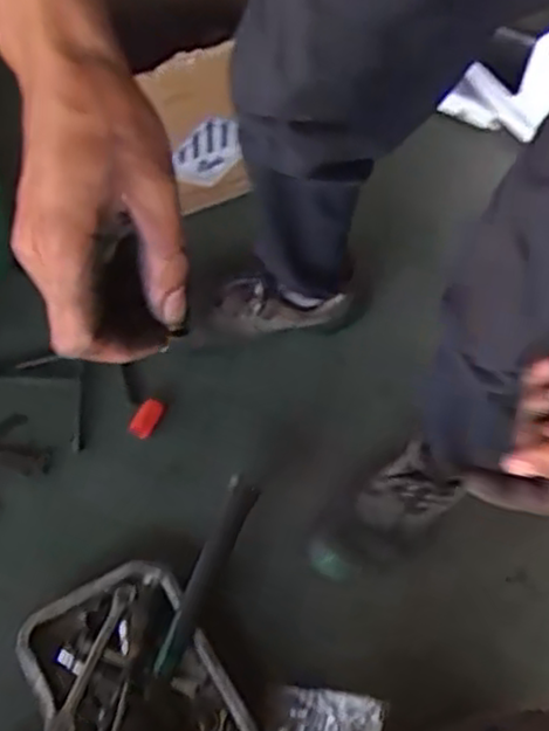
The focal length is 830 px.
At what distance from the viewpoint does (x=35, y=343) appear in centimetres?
113.1

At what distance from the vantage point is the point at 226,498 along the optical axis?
3.332 ft

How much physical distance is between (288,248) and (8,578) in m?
0.530

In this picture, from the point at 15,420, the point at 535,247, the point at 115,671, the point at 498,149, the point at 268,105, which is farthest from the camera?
the point at 498,149

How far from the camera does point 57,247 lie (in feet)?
1.155

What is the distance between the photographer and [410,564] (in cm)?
106.0

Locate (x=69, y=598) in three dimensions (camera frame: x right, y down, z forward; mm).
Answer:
(-252, 287, 989)

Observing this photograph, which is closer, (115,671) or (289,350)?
(115,671)

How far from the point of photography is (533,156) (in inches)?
22.98

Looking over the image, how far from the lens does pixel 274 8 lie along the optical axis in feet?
2.179

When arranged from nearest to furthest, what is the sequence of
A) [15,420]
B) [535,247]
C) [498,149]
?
[535,247] < [15,420] < [498,149]

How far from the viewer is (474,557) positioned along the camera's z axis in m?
1.065

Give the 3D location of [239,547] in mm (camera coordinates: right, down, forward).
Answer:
(-43, 226, 1008)

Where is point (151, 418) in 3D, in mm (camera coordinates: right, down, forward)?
(-165, 72, 1105)

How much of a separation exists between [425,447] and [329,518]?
16.2 cm

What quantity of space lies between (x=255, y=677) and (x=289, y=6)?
2.349ft

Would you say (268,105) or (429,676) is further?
(429,676)

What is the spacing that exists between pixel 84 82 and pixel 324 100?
1.115 feet

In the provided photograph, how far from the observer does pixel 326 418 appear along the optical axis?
3.631 feet

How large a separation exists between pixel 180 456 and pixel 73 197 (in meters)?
0.769

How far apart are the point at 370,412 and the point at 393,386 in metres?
0.056

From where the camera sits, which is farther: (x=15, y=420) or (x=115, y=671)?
(x=15, y=420)

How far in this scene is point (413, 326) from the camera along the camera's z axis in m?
1.209
